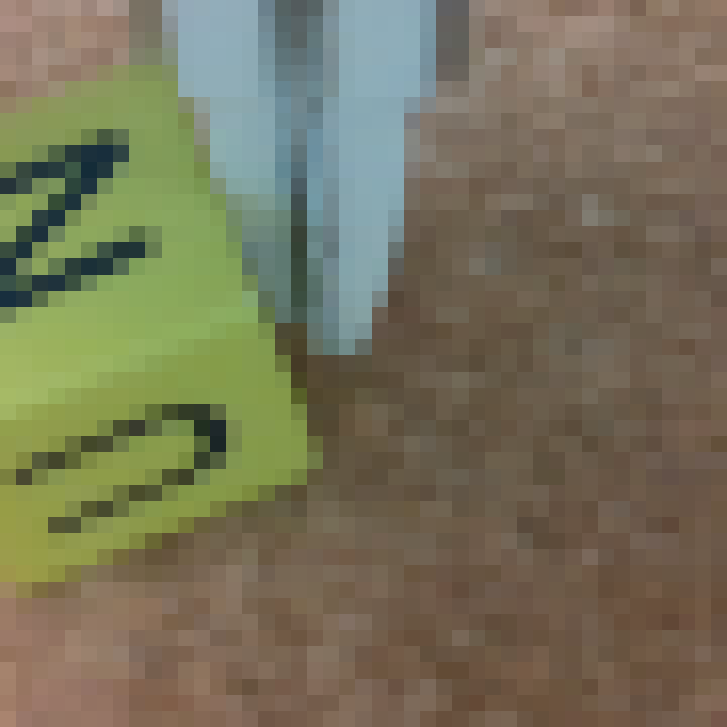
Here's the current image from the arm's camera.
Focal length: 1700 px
Operator: Please tell me the depth of the small yellow-green cube at (88, 347) as seen from the camera.
Robot: 0.147m
Operator: I'd like to know how much farther the spot at pixel (40, 88) is than the spot at pixel (250, 670) from where the camera is.
Robot: 0.038m
Operator: I'm trying to figure out if the spot at pixel (379, 250) or the spot at pixel (702, 331) is closer to the camera. Which?
Robot: The spot at pixel (702, 331)
Operator: How far is the spot at pixel (444, 541) from me, looking through this camera?
Robot: 0.174m
Operator: What is the depth value of the spot at pixel (88, 56)?
Robot: 0.209m
Operator: Where along the depth axis is the spot at pixel (24, 234), counting from the camera?
Robot: 0.153m
